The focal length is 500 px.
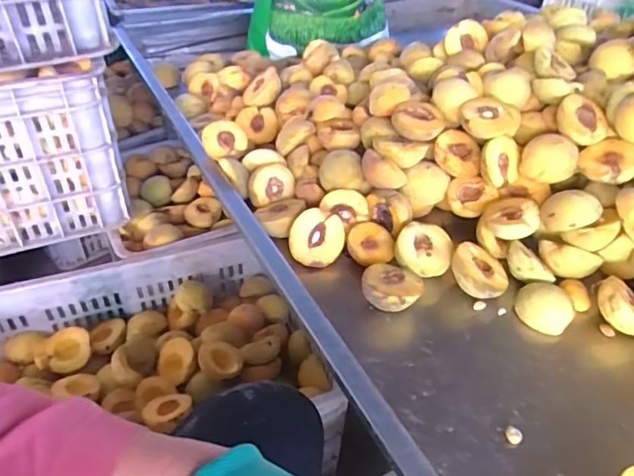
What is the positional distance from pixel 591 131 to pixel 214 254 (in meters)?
0.603

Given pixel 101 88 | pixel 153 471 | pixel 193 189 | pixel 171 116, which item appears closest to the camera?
pixel 153 471

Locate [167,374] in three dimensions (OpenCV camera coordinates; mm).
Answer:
(-221, 203, 745)

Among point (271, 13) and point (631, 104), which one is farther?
point (271, 13)

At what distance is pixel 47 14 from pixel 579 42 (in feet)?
2.510

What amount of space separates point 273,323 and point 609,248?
502 mm

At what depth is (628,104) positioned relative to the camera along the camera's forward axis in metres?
0.630

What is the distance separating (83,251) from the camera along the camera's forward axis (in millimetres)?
1211

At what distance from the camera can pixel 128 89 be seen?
1209 millimetres

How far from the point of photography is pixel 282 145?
71.9 cm

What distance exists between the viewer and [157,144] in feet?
3.643

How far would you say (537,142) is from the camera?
0.653m

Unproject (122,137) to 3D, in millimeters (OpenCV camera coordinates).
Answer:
(-451, -233, 1162)

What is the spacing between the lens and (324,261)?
622 millimetres

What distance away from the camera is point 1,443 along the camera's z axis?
0.282 meters

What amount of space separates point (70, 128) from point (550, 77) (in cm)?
68.3

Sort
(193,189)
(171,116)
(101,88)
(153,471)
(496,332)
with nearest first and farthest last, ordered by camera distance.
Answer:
(153,471), (496,332), (101,88), (171,116), (193,189)

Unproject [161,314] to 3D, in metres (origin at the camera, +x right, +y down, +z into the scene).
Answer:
(-0.270, 0.132, 0.868)

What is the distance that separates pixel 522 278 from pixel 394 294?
0.571 ft

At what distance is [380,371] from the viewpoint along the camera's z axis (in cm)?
50.9

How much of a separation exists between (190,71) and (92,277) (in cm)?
43.9

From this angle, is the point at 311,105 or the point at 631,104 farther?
the point at 311,105

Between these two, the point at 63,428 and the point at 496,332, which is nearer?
the point at 63,428
